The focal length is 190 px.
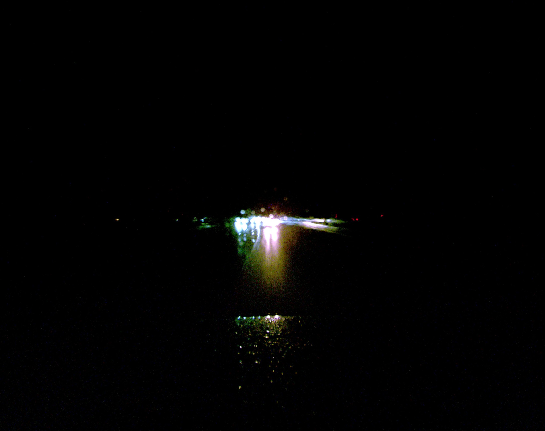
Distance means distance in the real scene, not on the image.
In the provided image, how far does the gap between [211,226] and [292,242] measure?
26.1 metres

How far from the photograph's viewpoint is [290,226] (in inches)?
1110

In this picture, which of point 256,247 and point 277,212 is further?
point 277,212

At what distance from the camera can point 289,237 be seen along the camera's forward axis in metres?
14.6

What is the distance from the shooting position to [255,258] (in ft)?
25.8

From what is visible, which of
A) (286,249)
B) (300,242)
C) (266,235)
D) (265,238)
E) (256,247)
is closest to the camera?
(286,249)

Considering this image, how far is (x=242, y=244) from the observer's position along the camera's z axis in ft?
40.4

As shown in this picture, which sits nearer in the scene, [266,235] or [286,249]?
[286,249]

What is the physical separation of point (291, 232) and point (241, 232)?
634cm

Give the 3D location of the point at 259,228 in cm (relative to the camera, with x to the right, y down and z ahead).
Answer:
(-206, 156, 2791)

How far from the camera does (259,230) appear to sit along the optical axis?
23167 mm

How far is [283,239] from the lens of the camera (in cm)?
1323

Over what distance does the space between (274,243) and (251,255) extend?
11.2 ft

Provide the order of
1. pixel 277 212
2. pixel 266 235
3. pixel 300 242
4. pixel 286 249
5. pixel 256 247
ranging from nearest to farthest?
1. pixel 286 249
2. pixel 256 247
3. pixel 300 242
4. pixel 266 235
5. pixel 277 212

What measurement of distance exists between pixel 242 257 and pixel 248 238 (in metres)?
7.24

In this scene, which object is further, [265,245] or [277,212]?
[277,212]

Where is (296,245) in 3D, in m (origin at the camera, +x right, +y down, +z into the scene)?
(1.24, 1.55, 10.51)

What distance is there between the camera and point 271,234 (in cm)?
1773

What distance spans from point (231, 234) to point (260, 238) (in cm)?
658

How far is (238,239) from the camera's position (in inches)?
587

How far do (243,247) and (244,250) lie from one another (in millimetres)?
954

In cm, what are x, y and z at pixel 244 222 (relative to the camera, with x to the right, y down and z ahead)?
(-746, 118, 4810)

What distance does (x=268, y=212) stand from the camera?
222 feet
